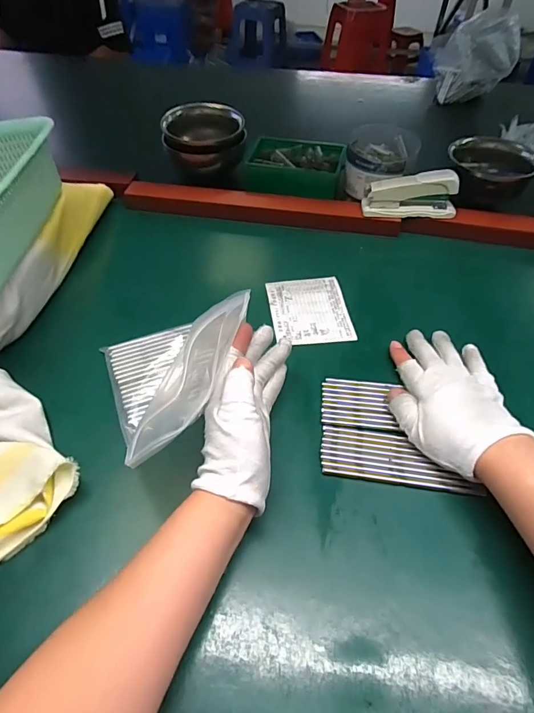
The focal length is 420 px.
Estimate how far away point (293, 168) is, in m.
0.635
